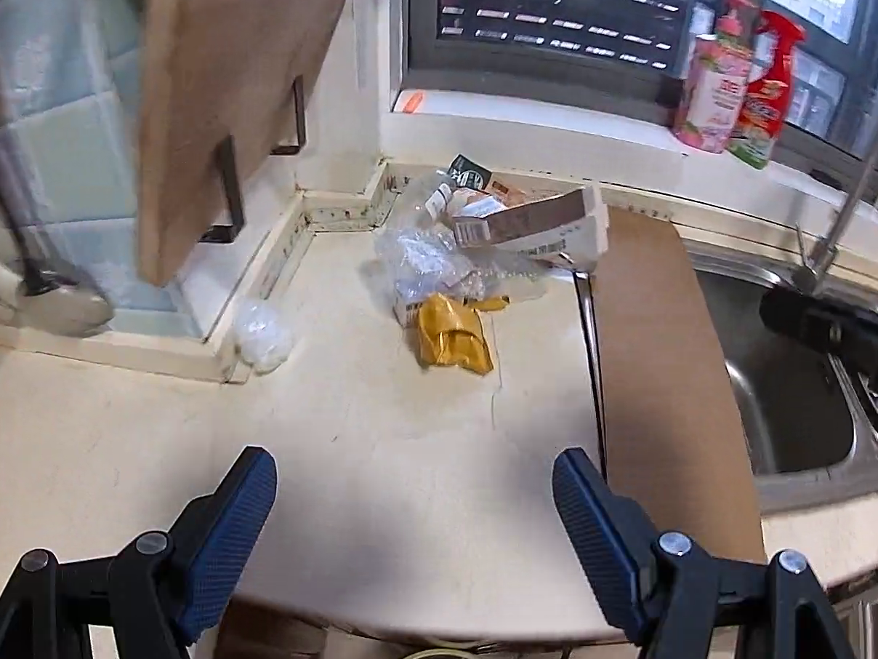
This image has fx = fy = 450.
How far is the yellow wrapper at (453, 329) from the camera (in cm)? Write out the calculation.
True span ≈ 7.0 cm
Edge pixels: (411, 323), (484, 335)
Span in pixels = √((484 − 411)² + (335 − 323)²) = 74 px
Distance = focal length × true span / span in pixels = 450 × 7.0 / 74 = 42.6 cm
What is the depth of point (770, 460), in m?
0.593
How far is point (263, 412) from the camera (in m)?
0.385
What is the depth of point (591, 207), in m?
0.446
